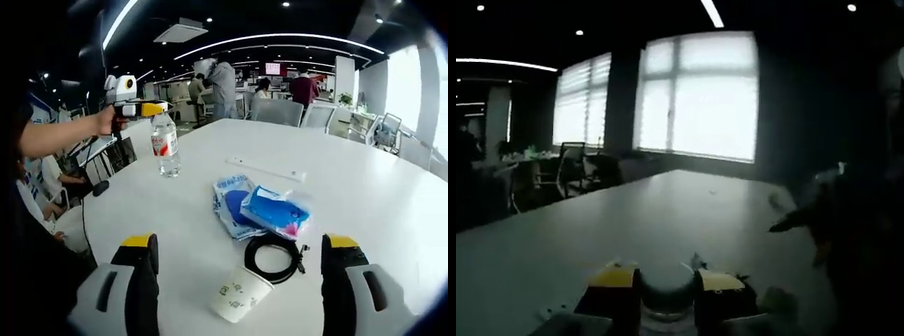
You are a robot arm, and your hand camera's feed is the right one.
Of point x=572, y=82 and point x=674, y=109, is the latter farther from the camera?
no
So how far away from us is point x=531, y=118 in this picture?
about 12.5 feet
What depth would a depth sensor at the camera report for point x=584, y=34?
about 8.2 feet
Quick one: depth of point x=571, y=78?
about 11.9 feet
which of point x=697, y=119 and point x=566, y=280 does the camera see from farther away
point x=697, y=119
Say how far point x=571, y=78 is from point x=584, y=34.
about 4.7 feet
